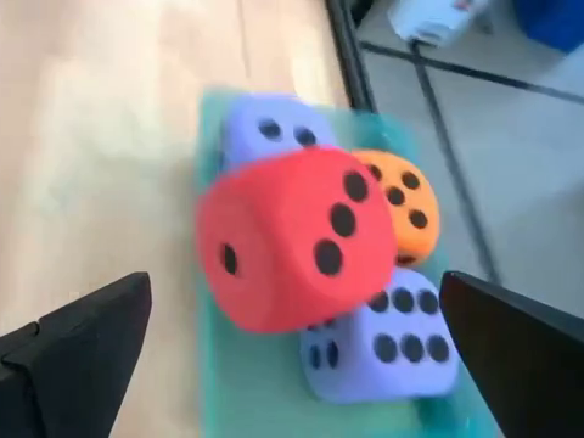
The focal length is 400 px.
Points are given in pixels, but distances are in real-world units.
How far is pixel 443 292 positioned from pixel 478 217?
1.84 metres

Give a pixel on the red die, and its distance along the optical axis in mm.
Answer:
(297, 237), 166 mm

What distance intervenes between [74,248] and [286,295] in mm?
180

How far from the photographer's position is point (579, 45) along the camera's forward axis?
9.603ft

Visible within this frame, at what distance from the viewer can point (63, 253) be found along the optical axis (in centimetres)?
26.1

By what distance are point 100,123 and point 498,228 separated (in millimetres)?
1814

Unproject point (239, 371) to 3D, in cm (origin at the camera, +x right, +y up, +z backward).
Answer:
(-3.7, -10.7, -27.2)

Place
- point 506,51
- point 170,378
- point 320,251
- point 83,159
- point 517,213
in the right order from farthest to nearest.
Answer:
point 506,51 → point 517,213 → point 83,159 → point 170,378 → point 320,251

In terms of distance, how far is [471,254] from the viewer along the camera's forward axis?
5.416ft

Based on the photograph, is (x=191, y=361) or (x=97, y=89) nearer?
(x=191, y=361)

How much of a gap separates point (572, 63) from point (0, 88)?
3.45 metres

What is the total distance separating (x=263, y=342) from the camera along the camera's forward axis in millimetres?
287

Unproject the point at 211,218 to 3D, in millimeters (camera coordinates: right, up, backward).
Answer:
(-41, 0, -196)

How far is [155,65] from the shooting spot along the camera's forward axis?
370 mm

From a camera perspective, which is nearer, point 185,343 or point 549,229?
point 185,343

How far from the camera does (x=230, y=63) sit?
0.41m

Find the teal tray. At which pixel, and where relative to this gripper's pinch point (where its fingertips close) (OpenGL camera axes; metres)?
(231,366), offset (-0.043, -0.083, -0.161)

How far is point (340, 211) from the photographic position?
0.605 feet

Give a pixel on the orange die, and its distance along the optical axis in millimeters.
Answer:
[406,212], 287 millimeters

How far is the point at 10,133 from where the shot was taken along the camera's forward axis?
0.28 m
